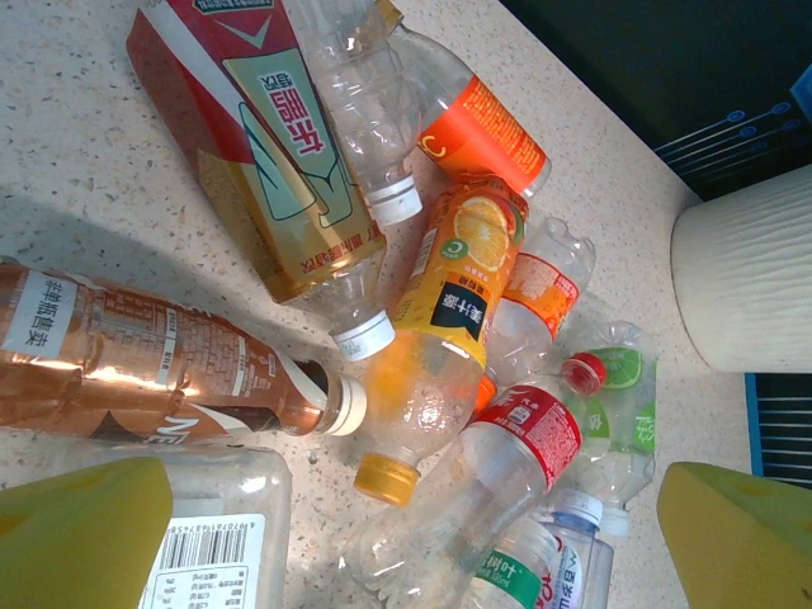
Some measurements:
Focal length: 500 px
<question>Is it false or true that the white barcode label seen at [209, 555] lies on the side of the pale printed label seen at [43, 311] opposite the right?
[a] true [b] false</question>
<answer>[b] false</answer>
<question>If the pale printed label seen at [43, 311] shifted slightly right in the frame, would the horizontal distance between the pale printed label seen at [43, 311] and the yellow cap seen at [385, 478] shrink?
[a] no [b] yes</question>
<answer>[b] yes</answer>
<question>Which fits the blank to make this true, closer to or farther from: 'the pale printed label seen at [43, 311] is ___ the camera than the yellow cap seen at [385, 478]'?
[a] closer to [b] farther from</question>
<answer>[a] closer to</answer>
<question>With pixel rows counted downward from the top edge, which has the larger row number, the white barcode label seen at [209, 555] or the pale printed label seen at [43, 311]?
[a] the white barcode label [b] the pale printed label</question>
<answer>[a] the white barcode label</answer>
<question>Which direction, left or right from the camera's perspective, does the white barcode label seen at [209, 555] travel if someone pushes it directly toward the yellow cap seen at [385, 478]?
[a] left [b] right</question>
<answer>[b] right</answer>
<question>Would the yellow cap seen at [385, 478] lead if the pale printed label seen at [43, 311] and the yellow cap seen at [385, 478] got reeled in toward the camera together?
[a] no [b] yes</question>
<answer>[a] no</answer>
